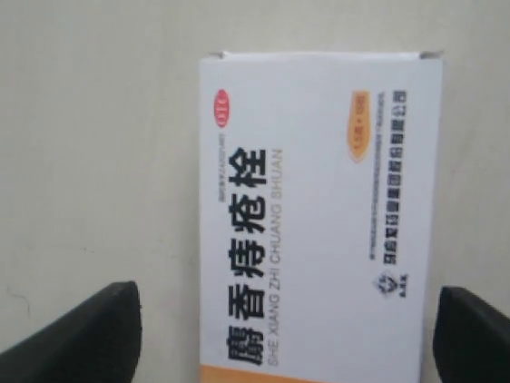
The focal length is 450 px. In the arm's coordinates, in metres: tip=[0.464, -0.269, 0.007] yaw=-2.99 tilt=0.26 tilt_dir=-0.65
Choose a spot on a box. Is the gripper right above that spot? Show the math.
Box: at (318, 141)
Where the gripper would land: (295, 316)
Error right in the picture ≈ 0.005 m
Error up in the picture ≈ 0.047 m
Picture right, in the arm's axes = (cos(yaw), sin(yaw)) = (cos(-2.99), sin(-2.99)) = (-0.989, -0.151)
Picture up, in the arm's axes = (-sin(yaw), cos(yaw)) = (0.151, -0.989)
Move = error right × picture right + error up × picture up = 0.005 × (-0.989, -0.151) + 0.047 × (0.151, -0.989) = (0.002, -0.047) m
Goal = tip + move = (0.464, -0.269) + (0.002, -0.047) = (0.466, -0.316) m
Distance to move = √(0.002² + (-0.047)²) = 0.047 m
Lined up (within 0.02 m)? 0.047 ≥ 0.02, so no
